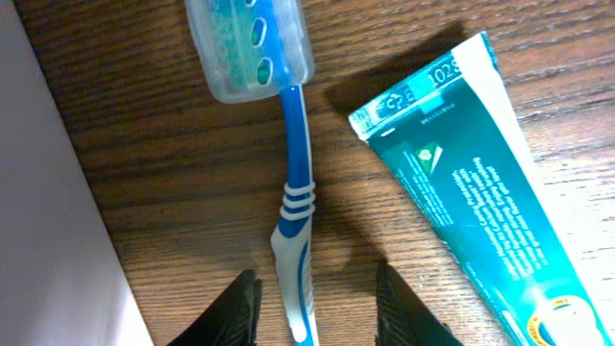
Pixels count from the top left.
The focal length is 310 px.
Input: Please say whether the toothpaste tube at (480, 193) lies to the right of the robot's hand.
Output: yes
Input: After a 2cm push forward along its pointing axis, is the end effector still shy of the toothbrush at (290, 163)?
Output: no
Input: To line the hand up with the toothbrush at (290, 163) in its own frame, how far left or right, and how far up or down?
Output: 0.4cm to the left, then 3.7cm up
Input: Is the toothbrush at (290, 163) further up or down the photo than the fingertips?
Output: up
